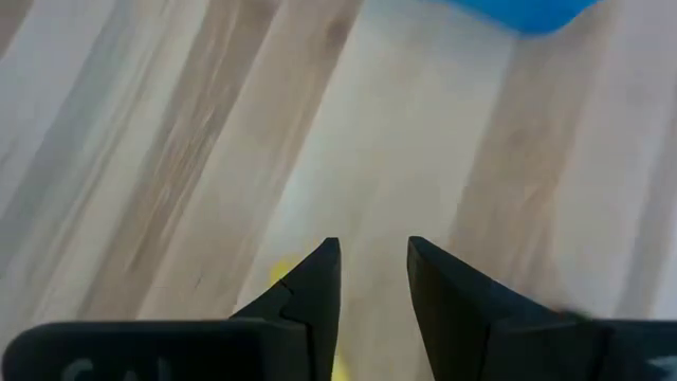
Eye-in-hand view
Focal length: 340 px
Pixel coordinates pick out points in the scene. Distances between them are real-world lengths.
The segment joining point (x=416, y=165) and point (x=469, y=76) has a length of 6 centimetres.
Looking through the camera, point (x=469, y=76) is about 19 centimetres away.
Point (x=405, y=182) lies at a distance from point (x=262, y=53) of about 11 centimetres.
In the real scene, point (x=124, y=205) and point (x=217, y=38) are separated by 10 centimetres, point to point.
From the lens, point (x=416, y=165) is about 18 centimetres away.
